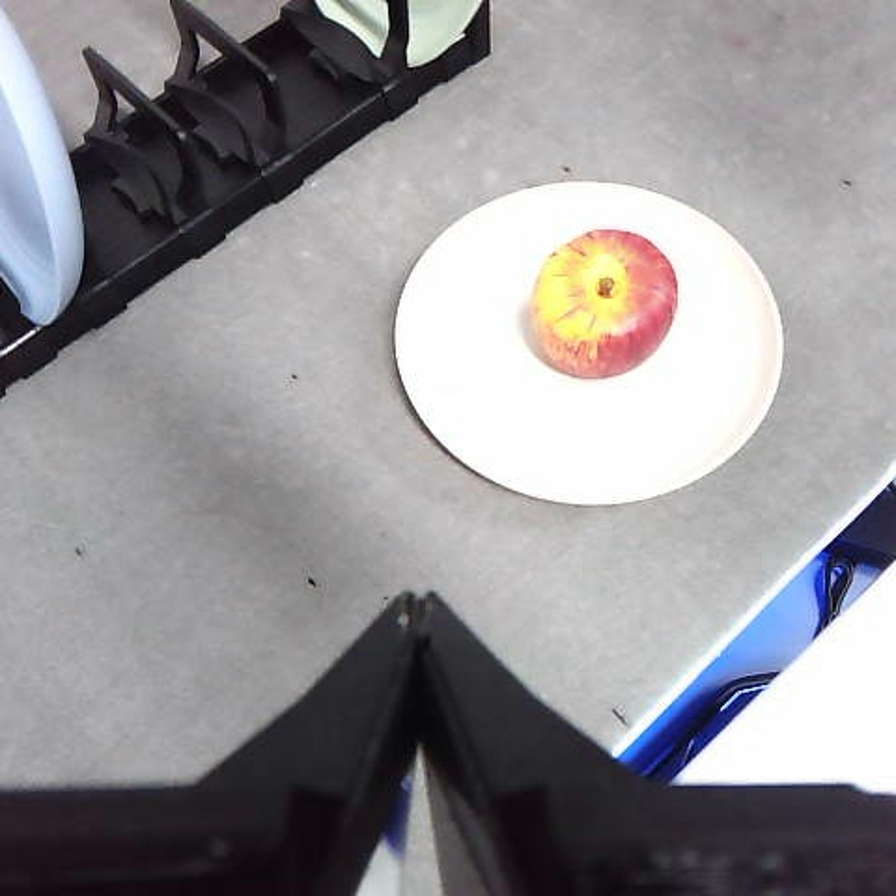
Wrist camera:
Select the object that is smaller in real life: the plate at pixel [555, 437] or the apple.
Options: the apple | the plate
the apple

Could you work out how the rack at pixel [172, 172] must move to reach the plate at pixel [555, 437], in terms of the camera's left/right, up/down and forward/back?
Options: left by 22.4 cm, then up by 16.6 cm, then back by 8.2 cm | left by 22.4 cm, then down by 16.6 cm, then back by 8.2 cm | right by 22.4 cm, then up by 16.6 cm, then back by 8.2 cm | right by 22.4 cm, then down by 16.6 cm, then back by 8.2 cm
right by 22.4 cm, then down by 16.6 cm, then back by 8.2 cm

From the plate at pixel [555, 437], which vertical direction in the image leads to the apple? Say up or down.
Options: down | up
up

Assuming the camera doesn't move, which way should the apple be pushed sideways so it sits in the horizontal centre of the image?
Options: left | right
left

